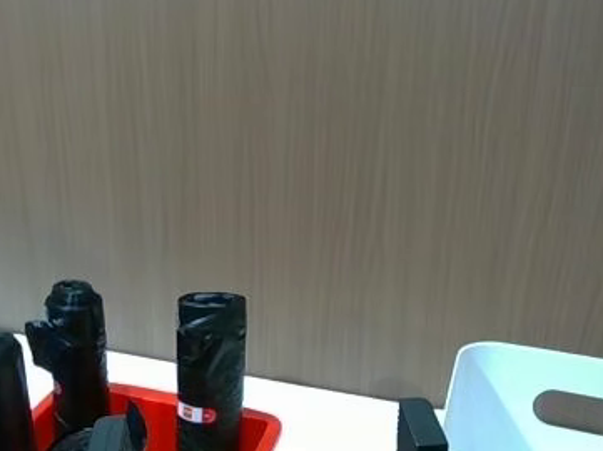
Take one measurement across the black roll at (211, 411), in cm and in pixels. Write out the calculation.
True size ~ 4.0 cm
Endpoints: (179, 411), (239, 411)
Size in pixels = 239 - 179 = 60 px
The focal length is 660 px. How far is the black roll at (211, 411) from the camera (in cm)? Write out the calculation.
Depth = focal length * true size / size in pixels = 660 * 4.0 / 60 = 44.0 cm
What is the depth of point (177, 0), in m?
0.57
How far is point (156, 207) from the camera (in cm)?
63.7
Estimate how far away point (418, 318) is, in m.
0.59
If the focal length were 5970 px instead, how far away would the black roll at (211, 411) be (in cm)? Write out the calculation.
Depth = focal length * true size / size in pixels = 5970 * 4.0 / 60 = 398.0 cm
